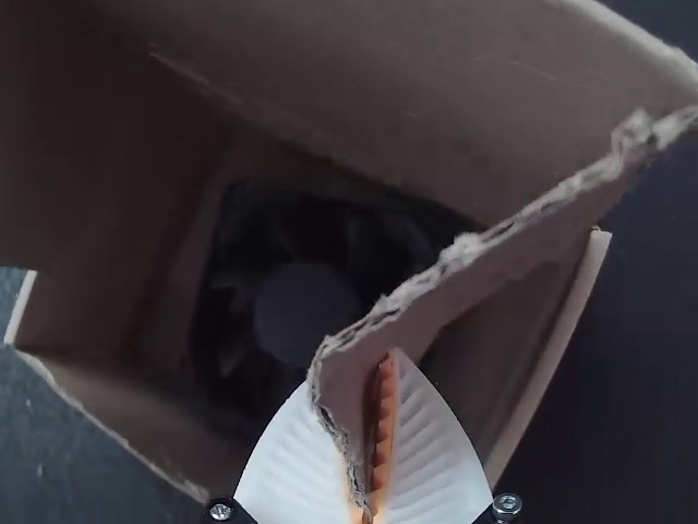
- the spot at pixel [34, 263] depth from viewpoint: 19 cm.
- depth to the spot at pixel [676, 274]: 23 cm.
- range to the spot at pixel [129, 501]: 27 cm.
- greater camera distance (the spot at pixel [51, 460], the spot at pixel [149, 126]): The spot at pixel [51, 460].
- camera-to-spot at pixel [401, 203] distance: 24 cm.
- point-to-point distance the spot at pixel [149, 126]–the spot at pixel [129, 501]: 19 cm.
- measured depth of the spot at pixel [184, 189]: 26 cm.
